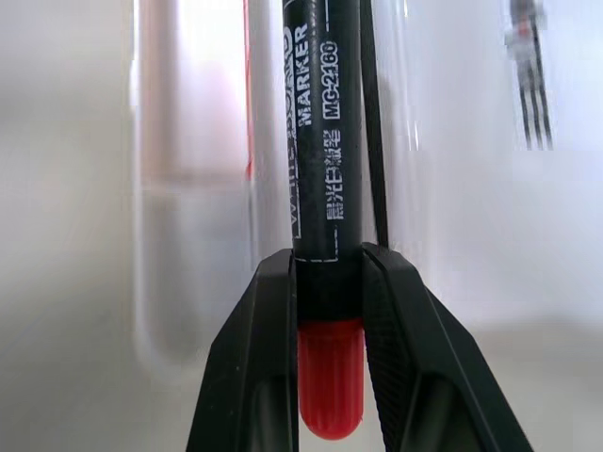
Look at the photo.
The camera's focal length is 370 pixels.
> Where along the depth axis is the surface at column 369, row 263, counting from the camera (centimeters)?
8.1 centimeters or so.
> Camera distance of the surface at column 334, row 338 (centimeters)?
Maybe 8.9 centimeters.
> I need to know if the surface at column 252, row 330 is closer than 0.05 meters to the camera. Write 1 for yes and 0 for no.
0
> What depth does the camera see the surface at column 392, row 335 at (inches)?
That's 2.6 inches.
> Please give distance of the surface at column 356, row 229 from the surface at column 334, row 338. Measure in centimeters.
~2.7 centimeters
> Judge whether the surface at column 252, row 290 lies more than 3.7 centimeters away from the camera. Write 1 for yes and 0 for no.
1
